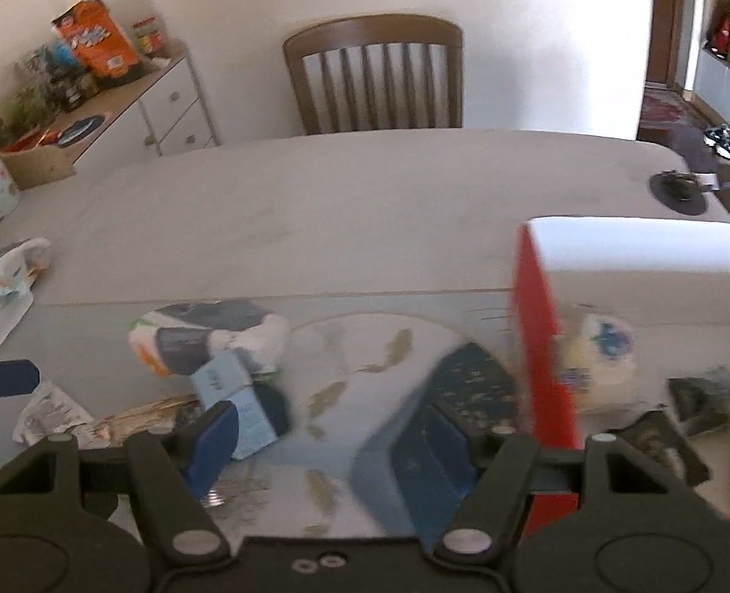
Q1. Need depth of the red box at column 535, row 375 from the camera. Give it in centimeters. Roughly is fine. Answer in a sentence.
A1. From the viewpoint of this photo, the red box at column 535, row 375 is 25 cm away.

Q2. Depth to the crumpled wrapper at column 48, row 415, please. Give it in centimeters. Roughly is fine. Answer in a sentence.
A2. From where the picture was taken, the crumpled wrapper at column 48, row 415 is about 32 cm away.

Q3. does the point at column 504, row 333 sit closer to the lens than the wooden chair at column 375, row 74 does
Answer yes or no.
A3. Yes

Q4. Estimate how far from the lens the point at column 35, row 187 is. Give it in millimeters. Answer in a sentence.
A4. In this image, the depth of the point at column 35, row 187 is roughly 685 mm.

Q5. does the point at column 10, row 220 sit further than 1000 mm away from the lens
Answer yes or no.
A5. No

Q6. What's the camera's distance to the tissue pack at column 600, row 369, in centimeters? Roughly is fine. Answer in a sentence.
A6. The tissue pack at column 600, row 369 is at a depth of 27 cm.

